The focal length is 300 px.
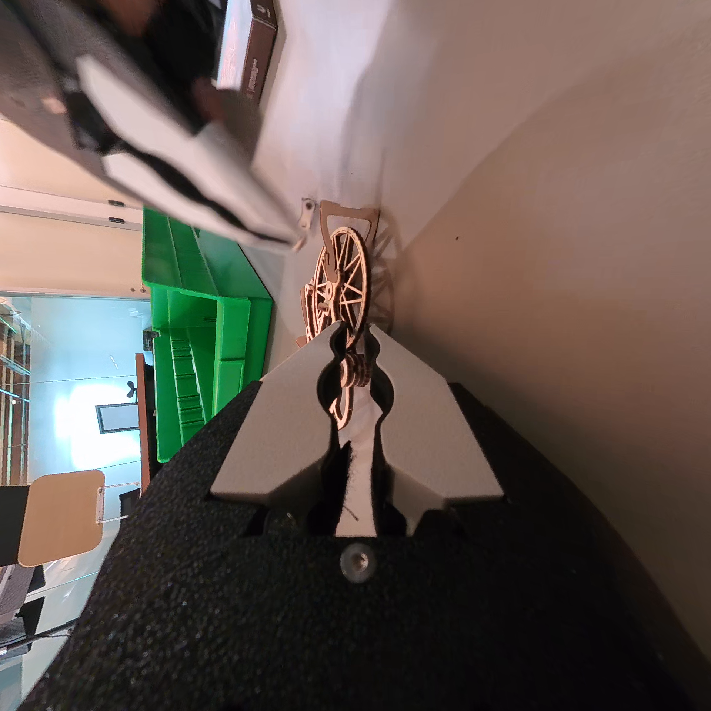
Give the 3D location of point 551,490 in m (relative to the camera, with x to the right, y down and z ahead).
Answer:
(0.043, 0.029, 0.065)

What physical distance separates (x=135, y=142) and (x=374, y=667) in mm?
198

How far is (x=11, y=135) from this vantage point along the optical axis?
3322 millimetres

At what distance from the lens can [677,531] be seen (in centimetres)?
6.7

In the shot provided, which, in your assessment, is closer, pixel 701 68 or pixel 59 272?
pixel 701 68

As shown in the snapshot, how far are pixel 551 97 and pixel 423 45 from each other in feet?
0.231

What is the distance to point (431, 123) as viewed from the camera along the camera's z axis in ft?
0.391

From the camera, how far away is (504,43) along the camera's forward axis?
9.3 cm

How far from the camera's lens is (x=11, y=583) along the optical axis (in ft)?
3.760

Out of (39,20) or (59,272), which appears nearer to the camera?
(39,20)

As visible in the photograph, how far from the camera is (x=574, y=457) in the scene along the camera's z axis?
0.272 feet

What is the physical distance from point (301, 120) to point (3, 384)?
14.695 ft

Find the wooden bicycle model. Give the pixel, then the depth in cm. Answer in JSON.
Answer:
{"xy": [340, 284], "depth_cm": 15.3}

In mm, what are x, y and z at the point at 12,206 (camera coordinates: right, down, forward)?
(-3577, -1554, 3110)

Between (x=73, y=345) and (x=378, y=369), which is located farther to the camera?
(x=73, y=345)

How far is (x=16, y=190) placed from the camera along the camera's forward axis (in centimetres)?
317.5

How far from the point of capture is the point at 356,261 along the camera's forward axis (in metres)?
0.145

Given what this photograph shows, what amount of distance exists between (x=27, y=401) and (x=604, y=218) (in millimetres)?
4522

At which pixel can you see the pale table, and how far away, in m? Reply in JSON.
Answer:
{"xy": [538, 269], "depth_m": 0.088}
